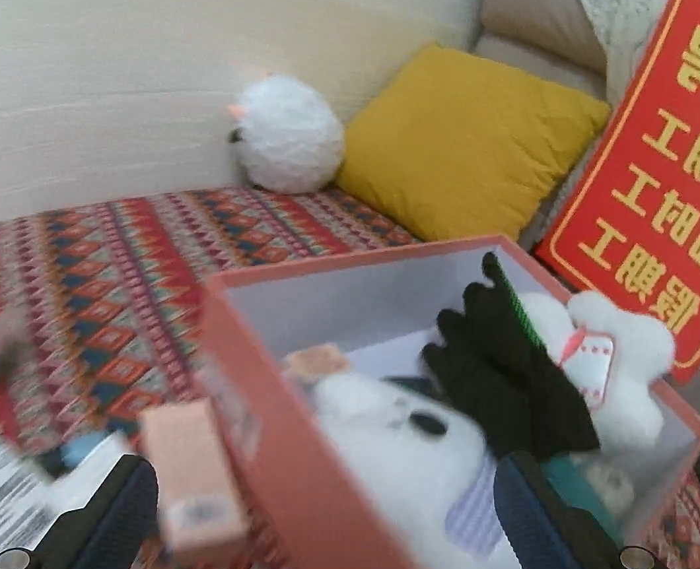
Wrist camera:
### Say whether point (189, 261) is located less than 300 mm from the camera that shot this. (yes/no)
no

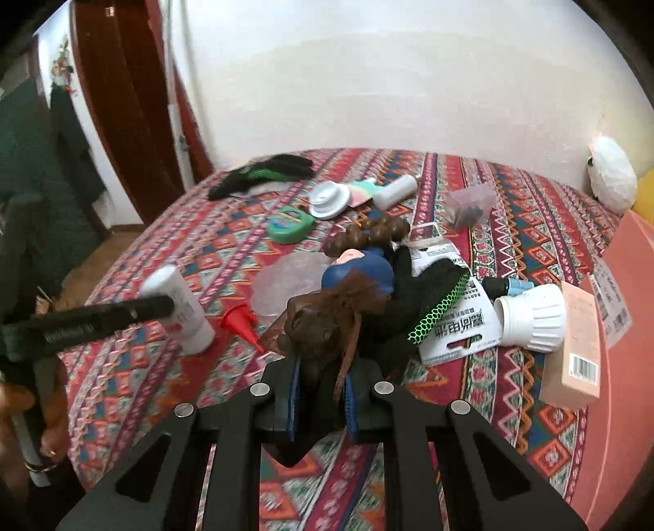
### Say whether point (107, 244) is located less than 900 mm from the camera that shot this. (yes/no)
no

